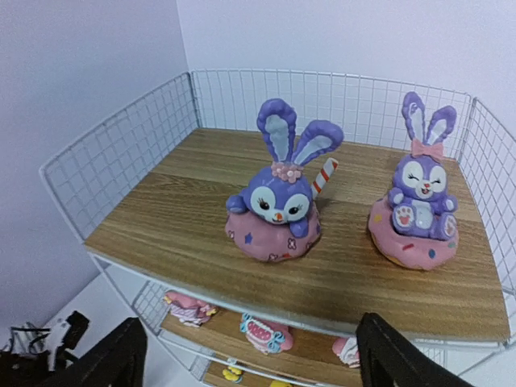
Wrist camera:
If a reach ended at the pink-and-white toy at (413, 222) instead of the purple bunny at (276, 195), which way must the arm go to fix it, right or left? Answer in JSON.
=> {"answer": "left"}
To bring the camera into contact with one of the purple bunny or the pink toy at (271, 338), which needs less travel? Answer in JSON.
=> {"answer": "the purple bunny"}
To help a person at the camera spot the pink-and-white toy at (413, 222), should I tell them it's left or right of the purple bunny? Answer in JSON.
=> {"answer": "right"}
